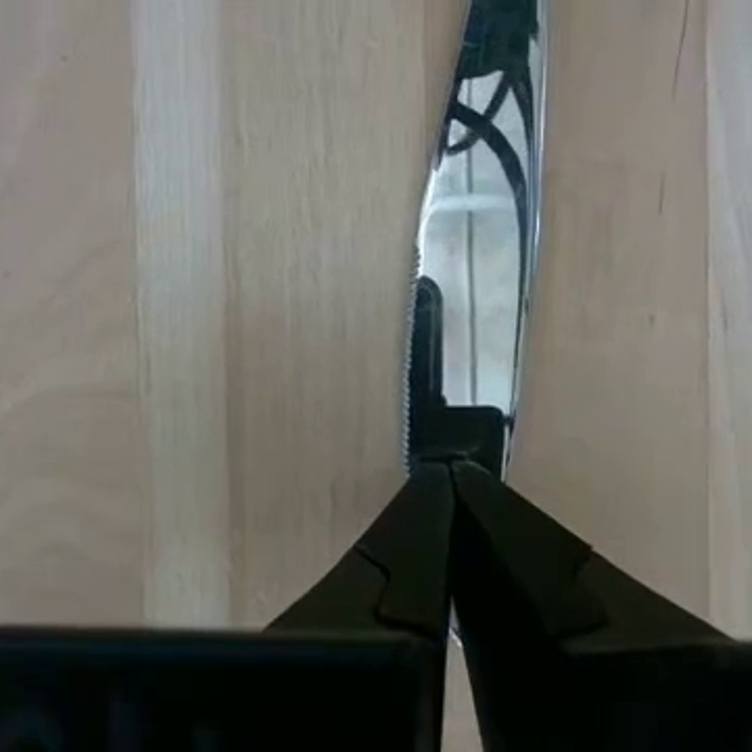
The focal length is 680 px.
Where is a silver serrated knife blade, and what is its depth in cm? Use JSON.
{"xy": [475, 264], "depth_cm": 9.6}
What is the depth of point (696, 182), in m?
0.101
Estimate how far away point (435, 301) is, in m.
0.095
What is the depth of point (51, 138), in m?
0.092
